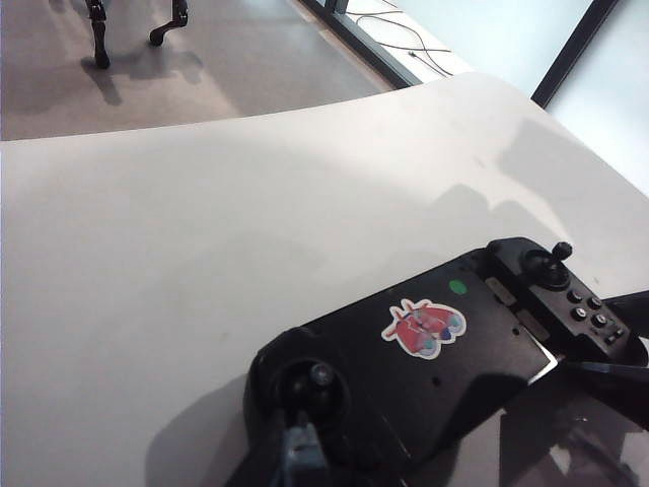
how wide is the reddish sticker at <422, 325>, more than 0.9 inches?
Yes.
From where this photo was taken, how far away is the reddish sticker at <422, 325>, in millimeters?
I'd estimate 240 millimeters.
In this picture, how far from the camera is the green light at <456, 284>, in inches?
It's about 10.6 inches away.
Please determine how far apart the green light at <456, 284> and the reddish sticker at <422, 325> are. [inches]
Straight line: 1.7 inches.
